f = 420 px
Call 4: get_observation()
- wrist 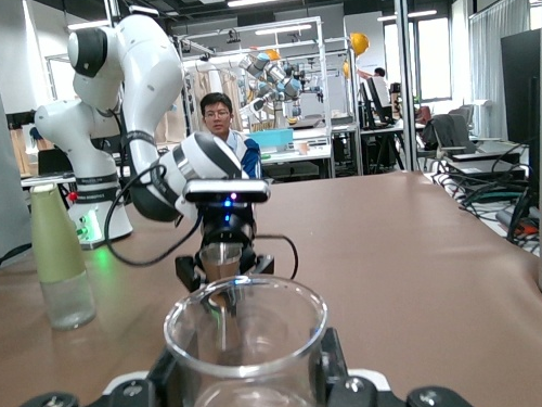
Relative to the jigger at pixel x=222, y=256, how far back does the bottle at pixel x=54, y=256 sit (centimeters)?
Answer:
18.2 centimeters
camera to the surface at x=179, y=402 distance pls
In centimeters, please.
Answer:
13.6 centimeters
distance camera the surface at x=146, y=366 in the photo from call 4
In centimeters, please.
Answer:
56.3 centimeters
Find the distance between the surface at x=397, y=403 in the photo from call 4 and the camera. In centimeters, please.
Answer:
11.4 centimeters
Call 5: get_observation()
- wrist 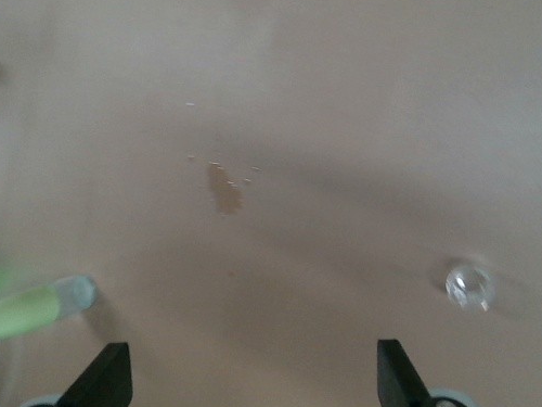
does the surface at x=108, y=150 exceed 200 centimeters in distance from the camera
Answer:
no
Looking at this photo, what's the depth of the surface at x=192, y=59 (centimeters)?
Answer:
68.9 centimeters
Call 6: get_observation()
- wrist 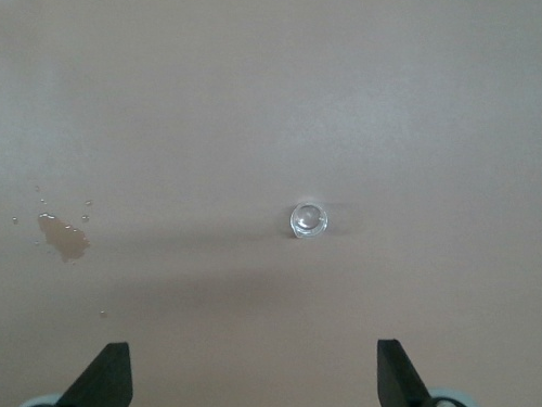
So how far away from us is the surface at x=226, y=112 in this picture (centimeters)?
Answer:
63.4 centimeters
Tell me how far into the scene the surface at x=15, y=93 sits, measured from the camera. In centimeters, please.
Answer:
65.0 centimeters
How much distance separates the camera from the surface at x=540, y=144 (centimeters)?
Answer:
60.9 centimeters
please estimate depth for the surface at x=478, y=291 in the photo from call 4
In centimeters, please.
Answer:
63.8 centimeters
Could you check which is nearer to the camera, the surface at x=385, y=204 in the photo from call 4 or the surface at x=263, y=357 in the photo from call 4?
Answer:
the surface at x=263, y=357 in the photo from call 4
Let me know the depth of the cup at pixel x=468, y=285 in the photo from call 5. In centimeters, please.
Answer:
54.2 centimeters
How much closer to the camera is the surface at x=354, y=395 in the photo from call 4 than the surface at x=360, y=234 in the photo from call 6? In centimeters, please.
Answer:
52.9 centimeters
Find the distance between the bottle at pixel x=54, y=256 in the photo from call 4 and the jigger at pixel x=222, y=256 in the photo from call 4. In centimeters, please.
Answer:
33.9 centimeters
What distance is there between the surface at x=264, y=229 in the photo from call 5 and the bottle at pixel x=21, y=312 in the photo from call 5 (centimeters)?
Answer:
43.0 centimeters
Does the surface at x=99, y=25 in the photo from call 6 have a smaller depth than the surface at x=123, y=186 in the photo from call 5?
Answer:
yes
